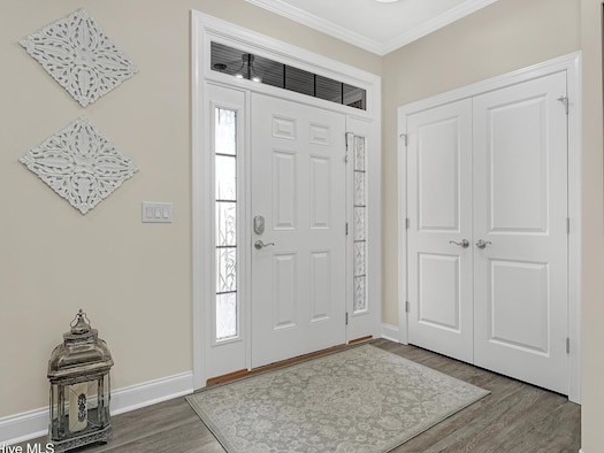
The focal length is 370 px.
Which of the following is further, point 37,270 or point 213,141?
point 213,141

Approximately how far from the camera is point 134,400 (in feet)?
7.20

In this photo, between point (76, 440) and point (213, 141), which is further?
point (213, 141)

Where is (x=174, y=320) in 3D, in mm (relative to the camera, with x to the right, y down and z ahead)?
(-798, 588, 2358)

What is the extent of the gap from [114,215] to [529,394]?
273 cm

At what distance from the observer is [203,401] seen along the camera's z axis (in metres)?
2.24

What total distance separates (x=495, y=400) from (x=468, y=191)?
56.1 inches

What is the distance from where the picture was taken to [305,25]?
2.94m

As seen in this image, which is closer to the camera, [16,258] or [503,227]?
[16,258]

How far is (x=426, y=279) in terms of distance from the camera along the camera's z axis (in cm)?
306

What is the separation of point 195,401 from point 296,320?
3.04 ft

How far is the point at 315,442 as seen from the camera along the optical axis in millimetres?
1796

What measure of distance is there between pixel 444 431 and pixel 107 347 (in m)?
1.82

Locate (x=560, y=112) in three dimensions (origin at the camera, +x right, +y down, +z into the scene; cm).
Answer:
(161, -71, 223)

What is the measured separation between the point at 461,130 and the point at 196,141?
6.37ft

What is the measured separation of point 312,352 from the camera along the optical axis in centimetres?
297

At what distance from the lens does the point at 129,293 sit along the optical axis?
7.25 ft

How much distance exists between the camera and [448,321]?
289cm

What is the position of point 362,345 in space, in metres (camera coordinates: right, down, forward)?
(0.53, 1.03, 3.18)

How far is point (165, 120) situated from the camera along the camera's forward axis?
2.32 m

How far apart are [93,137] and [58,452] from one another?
1.56 m

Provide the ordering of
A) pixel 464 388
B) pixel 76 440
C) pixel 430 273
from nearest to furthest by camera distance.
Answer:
pixel 76 440
pixel 464 388
pixel 430 273

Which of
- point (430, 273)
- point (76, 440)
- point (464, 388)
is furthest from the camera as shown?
point (430, 273)
